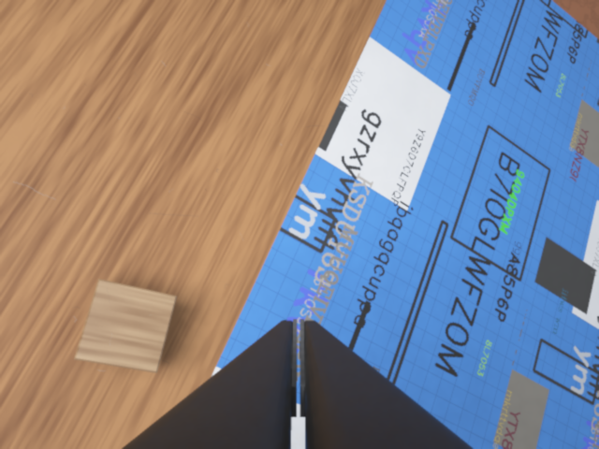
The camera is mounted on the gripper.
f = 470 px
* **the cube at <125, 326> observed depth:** 235 mm
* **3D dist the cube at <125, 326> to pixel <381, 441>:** 198 mm
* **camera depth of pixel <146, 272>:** 280 mm
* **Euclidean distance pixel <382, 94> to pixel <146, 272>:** 221 mm
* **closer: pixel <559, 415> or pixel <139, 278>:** pixel <139, 278>
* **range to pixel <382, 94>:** 369 mm
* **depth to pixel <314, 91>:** 346 mm
